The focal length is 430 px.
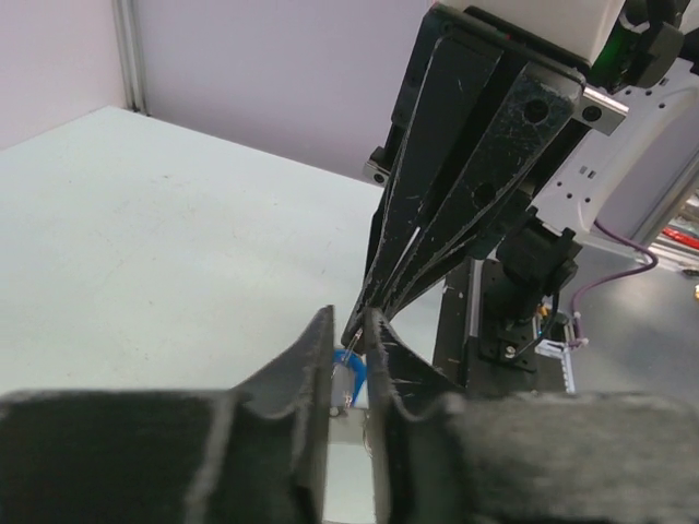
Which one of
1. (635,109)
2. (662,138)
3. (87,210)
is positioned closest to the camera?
(635,109)

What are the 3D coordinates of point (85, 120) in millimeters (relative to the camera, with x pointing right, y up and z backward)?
(-481, 260, -759)

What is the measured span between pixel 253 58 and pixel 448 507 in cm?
87.1

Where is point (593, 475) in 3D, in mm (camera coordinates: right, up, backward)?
(17, -15, -29)

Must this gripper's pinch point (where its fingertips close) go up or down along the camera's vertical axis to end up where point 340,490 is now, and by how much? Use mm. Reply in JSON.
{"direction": "down", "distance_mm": 178}

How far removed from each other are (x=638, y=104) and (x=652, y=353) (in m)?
0.34

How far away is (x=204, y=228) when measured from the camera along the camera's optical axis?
59.7 cm

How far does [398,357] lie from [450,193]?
0.285 feet

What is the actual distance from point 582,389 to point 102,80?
94.4 cm

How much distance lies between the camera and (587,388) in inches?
19.96

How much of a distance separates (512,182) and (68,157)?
72.9 cm

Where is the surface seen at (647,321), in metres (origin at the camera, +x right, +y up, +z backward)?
(0.437, -0.084, -0.629)

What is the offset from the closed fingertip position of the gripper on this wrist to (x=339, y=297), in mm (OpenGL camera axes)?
(-16, -23, -396)

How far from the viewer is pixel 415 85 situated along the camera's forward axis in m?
0.17

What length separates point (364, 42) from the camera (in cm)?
71.8

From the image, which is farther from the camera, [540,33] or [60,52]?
[60,52]

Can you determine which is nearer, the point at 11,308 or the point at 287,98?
the point at 11,308

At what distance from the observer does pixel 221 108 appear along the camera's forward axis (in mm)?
861

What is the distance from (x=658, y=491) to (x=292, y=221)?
63.8cm

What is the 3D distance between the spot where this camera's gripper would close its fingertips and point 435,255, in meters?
0.05

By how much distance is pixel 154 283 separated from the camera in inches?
19.80

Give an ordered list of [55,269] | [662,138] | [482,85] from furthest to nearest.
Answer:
[662,138], [55,269], [482,85]

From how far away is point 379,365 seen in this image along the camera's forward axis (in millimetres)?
93

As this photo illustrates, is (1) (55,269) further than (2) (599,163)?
Yes

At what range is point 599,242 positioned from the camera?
0.78m

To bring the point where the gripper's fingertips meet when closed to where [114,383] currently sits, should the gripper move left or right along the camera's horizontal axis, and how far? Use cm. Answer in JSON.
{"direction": "left", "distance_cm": 22.4}

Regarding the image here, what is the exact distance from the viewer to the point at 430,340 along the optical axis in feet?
1.73
